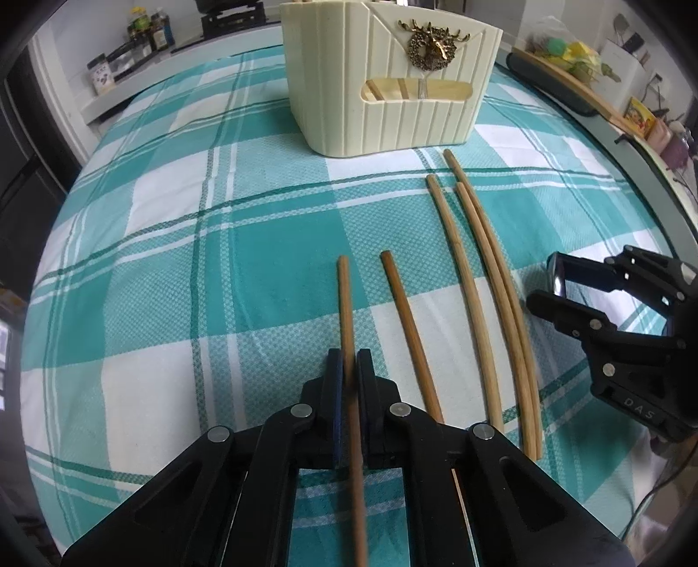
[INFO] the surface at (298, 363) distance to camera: 124 mm
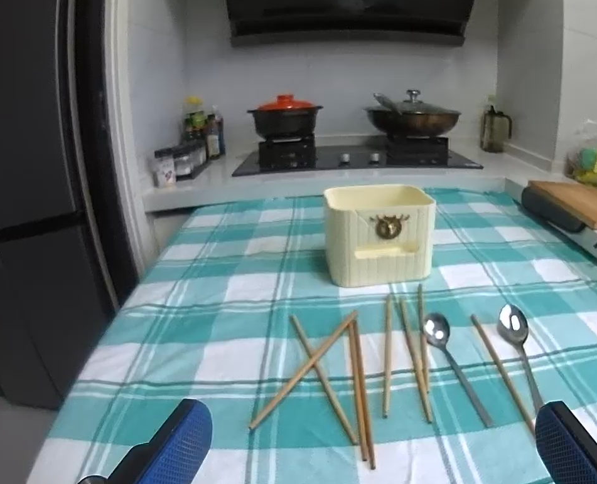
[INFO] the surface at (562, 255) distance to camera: 634 mm
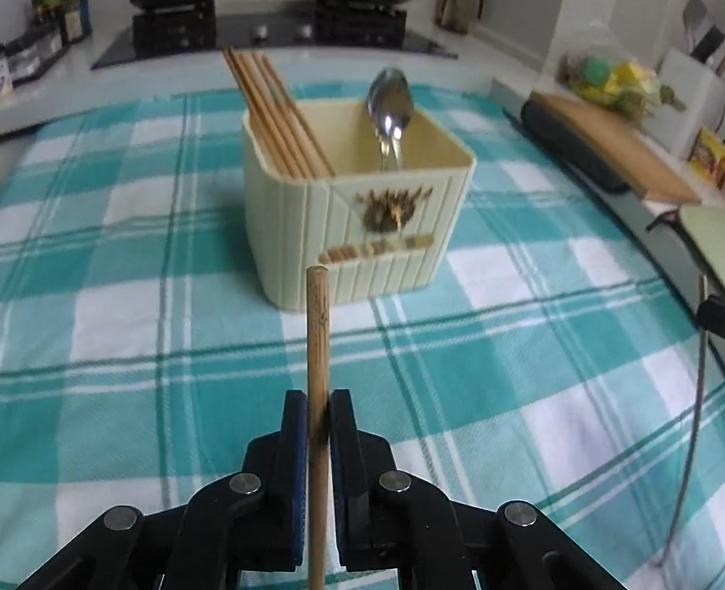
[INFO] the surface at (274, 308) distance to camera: 321 mm
